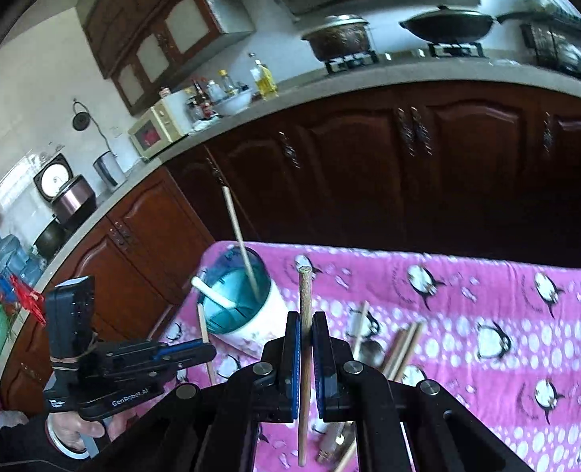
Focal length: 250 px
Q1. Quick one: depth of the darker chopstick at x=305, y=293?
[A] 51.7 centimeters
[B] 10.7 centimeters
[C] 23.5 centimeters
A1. B

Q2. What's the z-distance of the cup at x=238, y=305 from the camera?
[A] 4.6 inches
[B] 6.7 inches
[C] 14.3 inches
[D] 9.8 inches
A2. C

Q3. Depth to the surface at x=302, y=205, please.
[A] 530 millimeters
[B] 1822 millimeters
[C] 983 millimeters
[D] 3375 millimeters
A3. C

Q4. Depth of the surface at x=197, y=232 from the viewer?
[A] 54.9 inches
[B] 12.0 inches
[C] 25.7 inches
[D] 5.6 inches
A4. A

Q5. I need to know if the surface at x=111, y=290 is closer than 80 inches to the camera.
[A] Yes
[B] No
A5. A

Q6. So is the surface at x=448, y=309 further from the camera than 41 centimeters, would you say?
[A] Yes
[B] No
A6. B

